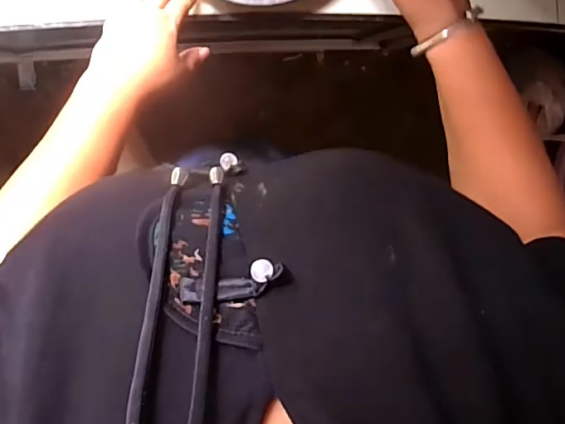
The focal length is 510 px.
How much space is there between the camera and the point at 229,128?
1346mm

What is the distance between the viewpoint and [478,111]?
0.363 metres

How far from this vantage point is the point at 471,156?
0.370 m

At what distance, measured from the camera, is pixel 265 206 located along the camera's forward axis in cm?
27.4

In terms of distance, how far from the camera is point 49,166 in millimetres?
347

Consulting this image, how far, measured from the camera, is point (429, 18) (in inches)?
14.14

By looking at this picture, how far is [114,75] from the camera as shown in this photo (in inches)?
15.29

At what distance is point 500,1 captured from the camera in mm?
557
